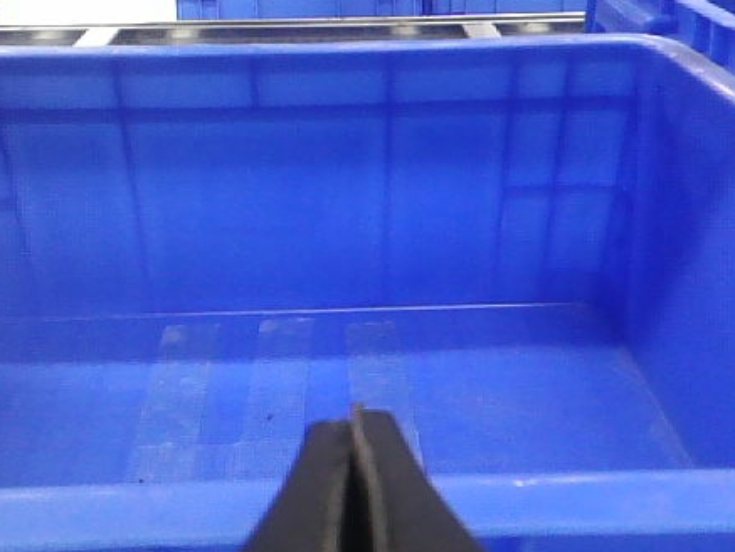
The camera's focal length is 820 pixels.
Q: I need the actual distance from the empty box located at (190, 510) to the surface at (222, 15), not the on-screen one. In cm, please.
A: Best guess: 98.4 centimetres.
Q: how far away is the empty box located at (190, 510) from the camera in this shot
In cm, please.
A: Around 14.7 centimetres.
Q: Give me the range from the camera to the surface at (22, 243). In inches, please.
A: I'd say 16.6 inches.
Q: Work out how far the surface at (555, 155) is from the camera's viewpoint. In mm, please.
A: Estimated at 422 millimetres.
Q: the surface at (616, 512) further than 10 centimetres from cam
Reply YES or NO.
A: YES.
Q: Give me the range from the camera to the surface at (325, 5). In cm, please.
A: Roughly 104.1 centimetres.
